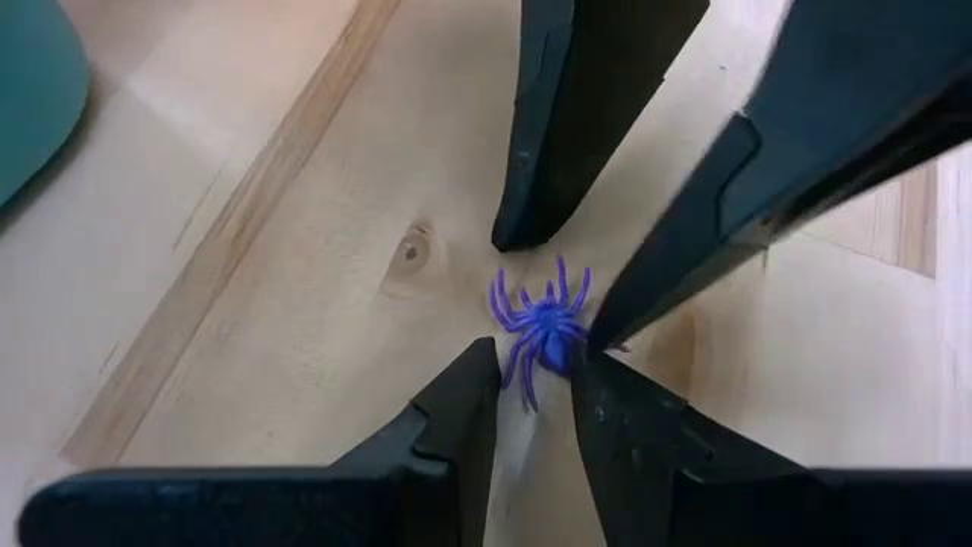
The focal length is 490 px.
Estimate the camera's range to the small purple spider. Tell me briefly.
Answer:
About 10 cm from the camera.
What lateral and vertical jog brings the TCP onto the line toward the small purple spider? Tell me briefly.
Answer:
Jog 0 cm right and 1 cm up.
